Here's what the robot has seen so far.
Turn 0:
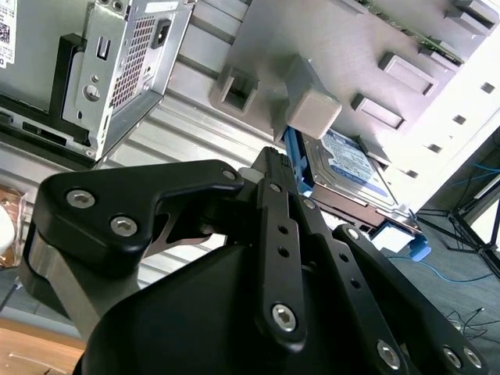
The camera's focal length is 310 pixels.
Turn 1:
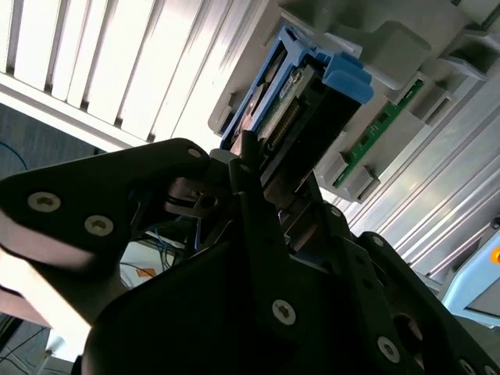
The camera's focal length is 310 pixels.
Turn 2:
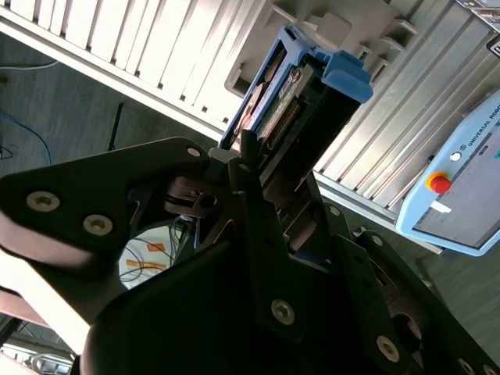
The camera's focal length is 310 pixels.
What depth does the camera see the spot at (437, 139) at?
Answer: about 0.532 metres
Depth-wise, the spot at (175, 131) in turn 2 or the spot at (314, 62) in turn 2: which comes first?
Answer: the spot at (314, 62) in turn 2
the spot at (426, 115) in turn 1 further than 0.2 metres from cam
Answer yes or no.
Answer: yes
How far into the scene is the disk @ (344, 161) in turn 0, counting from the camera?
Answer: about 0.276 metres
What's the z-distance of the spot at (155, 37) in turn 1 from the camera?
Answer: about 0.305 metres
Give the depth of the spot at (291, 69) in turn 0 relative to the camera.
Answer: about 0.316 metres
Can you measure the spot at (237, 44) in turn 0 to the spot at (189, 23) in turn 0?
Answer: about 0.051 metres
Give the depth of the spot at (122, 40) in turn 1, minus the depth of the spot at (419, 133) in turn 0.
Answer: -0.051 metres
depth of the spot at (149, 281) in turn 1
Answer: about 0.068 metres
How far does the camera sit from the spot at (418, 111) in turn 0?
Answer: about 0.336 metres
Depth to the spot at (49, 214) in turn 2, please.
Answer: about 0.066 metres
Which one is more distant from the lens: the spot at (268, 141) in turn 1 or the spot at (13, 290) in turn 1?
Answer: the spot at (268, 141) in turn 1
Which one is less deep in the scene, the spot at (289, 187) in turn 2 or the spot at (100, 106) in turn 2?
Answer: the spot at (289, 187) in turn 2
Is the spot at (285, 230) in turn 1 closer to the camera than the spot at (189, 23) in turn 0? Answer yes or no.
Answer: yes
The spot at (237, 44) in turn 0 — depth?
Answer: about 0.310 metres
